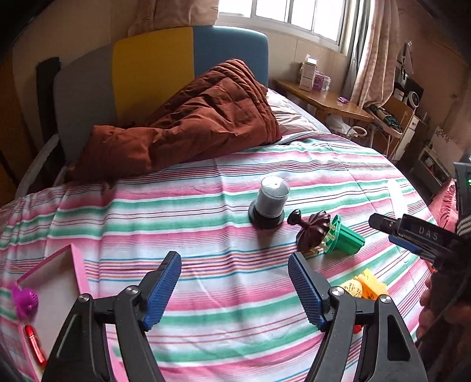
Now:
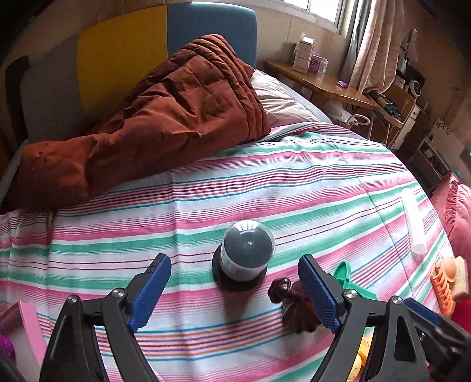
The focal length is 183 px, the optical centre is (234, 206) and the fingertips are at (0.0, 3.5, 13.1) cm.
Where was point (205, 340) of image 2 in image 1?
[245, 260]
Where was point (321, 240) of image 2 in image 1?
[320, 205]
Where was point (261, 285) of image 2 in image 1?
[281, 226]
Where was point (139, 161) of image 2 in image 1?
[192, 149]
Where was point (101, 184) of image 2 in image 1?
[161, 162]
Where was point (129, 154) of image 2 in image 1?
[187, 143]
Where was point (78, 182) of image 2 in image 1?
[144, 158]
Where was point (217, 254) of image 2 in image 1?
[252, 204]
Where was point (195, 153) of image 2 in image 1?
[231, 148]
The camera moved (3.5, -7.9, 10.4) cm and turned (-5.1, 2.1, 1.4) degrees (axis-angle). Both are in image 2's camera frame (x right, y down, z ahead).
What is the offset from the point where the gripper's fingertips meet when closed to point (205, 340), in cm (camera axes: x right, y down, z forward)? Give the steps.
Same point in image 1: (245, 260)
Lens distortion: too large to triangulate
Depth ~ 14.1 cm
Right of the camera ~ -2.8 cm
Down from the camera ~ 13.1 cm
From the fingertips = (right, down, depth) - fingertips = (-2.8, 13.1, 14.1) - (0.0, 3.5, 13.1) = (-2.8, 9.6, 1.0) cm
Is that point where the fingertips would close? no
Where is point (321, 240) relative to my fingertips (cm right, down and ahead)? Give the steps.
Same point in image 1: (320, 205)
Lens distortion: too large to triangulate
Depth ~ 21.5 cm
Right of the camera ~ 11.3 cm
Down from the camera ~ 4.5 cm
From the fingertips = (right, down, depth) - fingertips = (11.3, 4.5, 21.5) - (0.0, 3.5, 13.1) = (11.3, 1.0, 8.4) cm
Is that point where the fingertips would close? no
